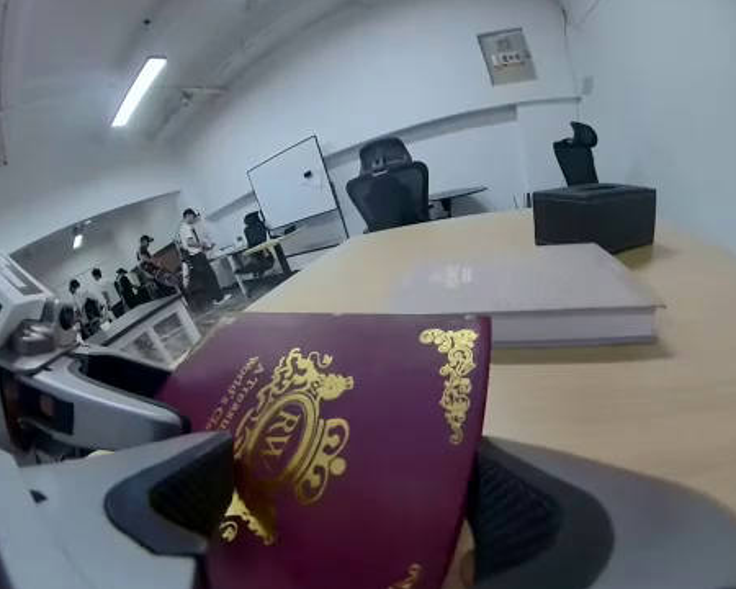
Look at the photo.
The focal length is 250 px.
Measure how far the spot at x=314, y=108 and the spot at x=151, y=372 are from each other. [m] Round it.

Approximately 3.3 meters.

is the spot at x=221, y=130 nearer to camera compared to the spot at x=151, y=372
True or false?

False.

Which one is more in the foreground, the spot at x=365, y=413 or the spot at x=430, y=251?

The spot at x=365, y=413.

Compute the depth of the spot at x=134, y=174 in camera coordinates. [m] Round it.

Approximately 2.8 meters.

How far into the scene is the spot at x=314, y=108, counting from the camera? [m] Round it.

Approximately 2.6 meters.

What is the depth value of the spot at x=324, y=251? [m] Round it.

Approximately 3.4 meters.

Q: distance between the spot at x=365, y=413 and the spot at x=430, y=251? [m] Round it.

Approximately 0.5 meters.

